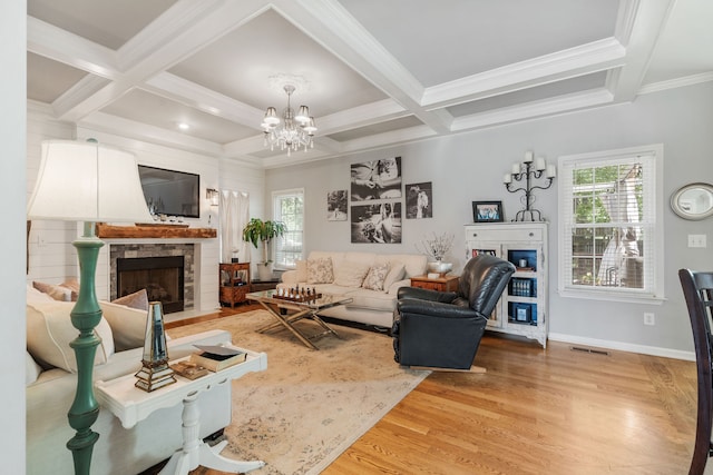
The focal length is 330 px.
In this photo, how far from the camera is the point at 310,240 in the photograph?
20.5 ft

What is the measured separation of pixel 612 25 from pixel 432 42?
133cm

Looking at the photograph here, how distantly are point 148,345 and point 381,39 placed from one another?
2678mm

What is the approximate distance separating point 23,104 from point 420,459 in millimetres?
2200

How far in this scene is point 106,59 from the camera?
116 inches

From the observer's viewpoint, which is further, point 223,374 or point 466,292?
point 466,292

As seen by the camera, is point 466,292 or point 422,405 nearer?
point 422,405

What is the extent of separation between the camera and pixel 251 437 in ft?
6.63

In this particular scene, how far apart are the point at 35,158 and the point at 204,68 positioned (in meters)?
2.61

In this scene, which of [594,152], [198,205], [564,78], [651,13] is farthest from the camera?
[198,205]

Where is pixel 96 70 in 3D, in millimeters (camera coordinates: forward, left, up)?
(2998, 2342, 1505)

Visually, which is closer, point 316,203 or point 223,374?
point 223,374

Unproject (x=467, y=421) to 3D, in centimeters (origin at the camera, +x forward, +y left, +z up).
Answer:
(221, -74, -122)

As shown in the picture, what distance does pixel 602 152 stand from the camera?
12.0 feet

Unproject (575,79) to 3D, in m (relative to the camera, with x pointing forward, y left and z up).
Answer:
(3.36, -2.21, 1.60)

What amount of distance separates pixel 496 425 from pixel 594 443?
539mm

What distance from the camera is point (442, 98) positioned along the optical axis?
3549 mm

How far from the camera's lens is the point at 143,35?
2.67 metres

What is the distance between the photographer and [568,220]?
387 cm

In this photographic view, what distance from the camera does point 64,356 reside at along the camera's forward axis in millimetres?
1369

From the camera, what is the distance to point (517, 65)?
3102 mm

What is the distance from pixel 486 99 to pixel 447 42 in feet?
4.29

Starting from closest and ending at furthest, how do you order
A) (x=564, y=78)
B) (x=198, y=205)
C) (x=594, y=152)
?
(x=564, y=78) < (x=594, y=152) < (x=198, y=205)
